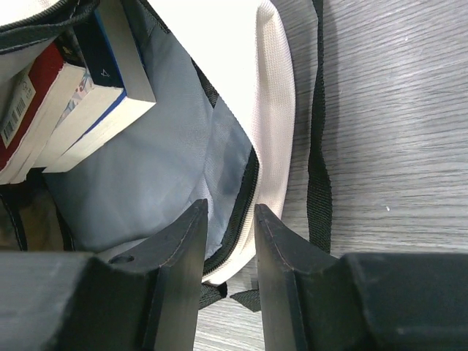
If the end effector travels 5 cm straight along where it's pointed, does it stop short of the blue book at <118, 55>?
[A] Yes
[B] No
A
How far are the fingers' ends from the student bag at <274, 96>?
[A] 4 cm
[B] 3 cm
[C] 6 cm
C
